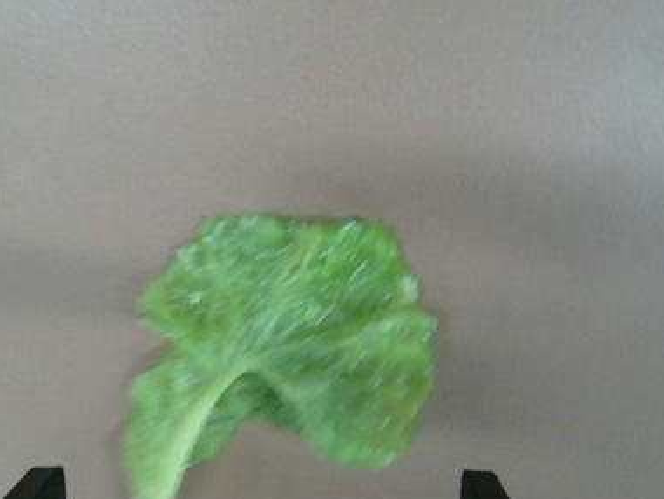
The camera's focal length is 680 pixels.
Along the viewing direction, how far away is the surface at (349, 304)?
29.4cm
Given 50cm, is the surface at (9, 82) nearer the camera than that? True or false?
True
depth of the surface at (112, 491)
32.6cm
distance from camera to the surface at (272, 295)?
29.2cm
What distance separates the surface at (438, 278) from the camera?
31.1cm
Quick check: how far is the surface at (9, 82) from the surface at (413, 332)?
20.1cm
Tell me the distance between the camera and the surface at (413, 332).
29.4cm
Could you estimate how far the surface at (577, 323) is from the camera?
32.0cm
